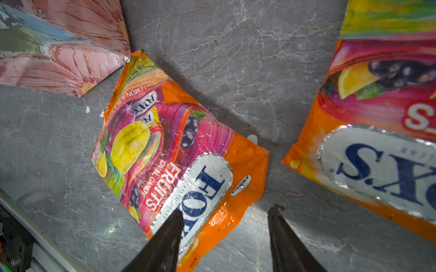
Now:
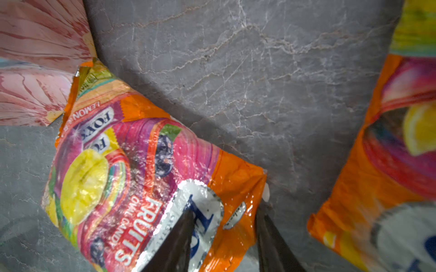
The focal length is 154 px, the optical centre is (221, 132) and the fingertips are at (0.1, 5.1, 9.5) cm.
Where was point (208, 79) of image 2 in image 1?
[216, 59]
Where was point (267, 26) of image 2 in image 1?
[261, 20]
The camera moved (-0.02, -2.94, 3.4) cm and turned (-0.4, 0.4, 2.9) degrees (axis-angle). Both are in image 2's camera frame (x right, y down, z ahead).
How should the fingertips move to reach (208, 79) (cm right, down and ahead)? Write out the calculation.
In image 1: (216, 59)
Lens distortion: small, but non-square pixels can throw off triangulation
Depth: about 10.6 cm
Right of the camera: about -0.9 cm
Down from the camera: about -3.4 cm
From the fingertips = (right, down, depth) - fingertips = (-0.9, -3.4, 10.6) - (0.1, 5.1, 9.5) = (-1.0, -8.5, 1.1) cm
Would the fingertips close on that exact spot? no
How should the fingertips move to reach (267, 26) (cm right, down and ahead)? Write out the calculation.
In image 1: (261, 20)
Lens distortion: small
With the camera's turn undone = (261, 20) rotated by (0.4, -0.4, -2.9) degrees = (254, 17)
Parallax in x = 254 - 267 = -13 px
Pixels from centre = 254 - 221 = 33 px
Depth = (focal length * move right - pixels from centre * move ahead) / parallax = (154 * (-0.02) - 33 * 3.4) / (-13) = (-3.08 - 112.2) / (-13) = -115.28 / (-13) = 8.9 cm
Right of the camera: about 2.7 cm
Down from the camera: about -5.7 cm
From the fingertips = (right, down, depth) - fingertips = (2.7, -5.7, 8.9) - (0.1, 5.1, 9.5) = (2.6, -10.8, -0.6) cm
Would the fingertips close on that exact spot? no
